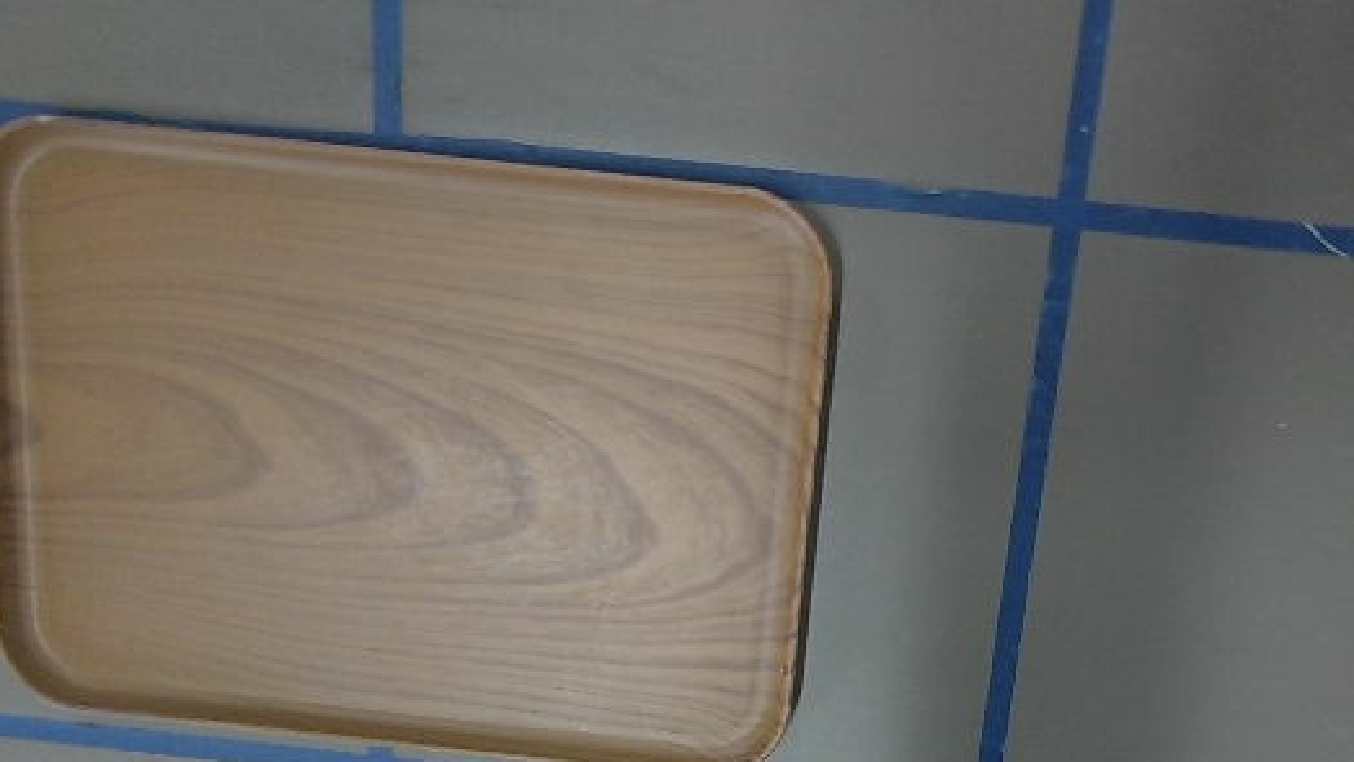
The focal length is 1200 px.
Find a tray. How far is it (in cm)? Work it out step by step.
Position in the image: (409, 448)
Edge pixels: (352, 735), (414, 157)
Size in pixels = sqrt((414 - 352)^2 + (735 - 157)^2) = 581 px
Physical size: about 22.5 cm
Distance = focal length * physical size / size in pixels = 1200 * 22.5 / 581 = 46.5 cm
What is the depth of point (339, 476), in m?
0.46
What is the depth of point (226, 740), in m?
0.48
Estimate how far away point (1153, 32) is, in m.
0.41
